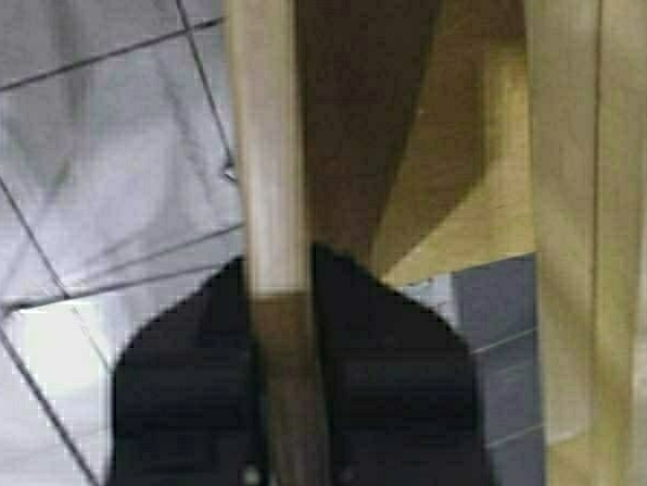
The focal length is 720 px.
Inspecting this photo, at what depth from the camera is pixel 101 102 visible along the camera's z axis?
0.833 m

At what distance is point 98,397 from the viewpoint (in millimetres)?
1039

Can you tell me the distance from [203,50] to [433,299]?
538 millimetres

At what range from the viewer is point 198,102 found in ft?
2.836

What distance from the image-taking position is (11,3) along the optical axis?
0.756m

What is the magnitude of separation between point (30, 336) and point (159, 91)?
1.241 ft

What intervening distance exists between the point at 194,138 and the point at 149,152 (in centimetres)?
5.8

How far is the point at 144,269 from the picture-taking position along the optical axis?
957 millimetres

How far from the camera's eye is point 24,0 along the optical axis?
75.9 cm

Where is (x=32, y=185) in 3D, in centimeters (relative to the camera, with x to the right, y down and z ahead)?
(-34.8, -6.9, 85.7)

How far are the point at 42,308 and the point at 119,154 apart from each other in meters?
0.238

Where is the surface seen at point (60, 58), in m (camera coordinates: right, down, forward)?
(-0.290, -0.204, 0.797)

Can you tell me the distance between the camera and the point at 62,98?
0.818 meters

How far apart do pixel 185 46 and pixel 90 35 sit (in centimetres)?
10.3

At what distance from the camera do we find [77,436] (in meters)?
1.068

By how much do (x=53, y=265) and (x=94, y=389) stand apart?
0.705 feet

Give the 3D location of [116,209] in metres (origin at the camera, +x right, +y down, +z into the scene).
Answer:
(-0.260, -0.042, 0.904)

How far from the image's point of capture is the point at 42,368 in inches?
38.80
